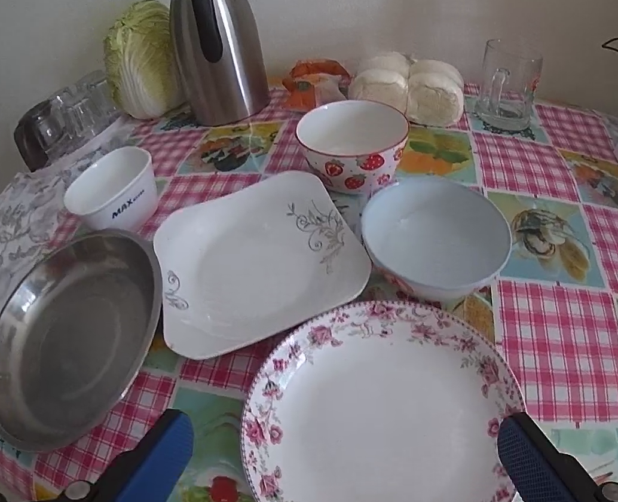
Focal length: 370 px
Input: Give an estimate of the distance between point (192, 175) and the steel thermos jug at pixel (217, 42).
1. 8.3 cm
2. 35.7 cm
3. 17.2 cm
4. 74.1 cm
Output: 3. 17.2 cm
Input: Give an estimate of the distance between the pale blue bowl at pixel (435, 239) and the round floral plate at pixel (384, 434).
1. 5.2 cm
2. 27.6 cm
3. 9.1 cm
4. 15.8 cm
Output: 4. 15.8 cm
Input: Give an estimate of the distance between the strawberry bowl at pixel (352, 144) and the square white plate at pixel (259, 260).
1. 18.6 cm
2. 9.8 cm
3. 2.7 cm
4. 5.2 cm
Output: 1. 18.6 cm
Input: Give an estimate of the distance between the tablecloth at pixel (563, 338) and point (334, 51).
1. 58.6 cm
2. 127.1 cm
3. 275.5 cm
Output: 1. 58.6 cm
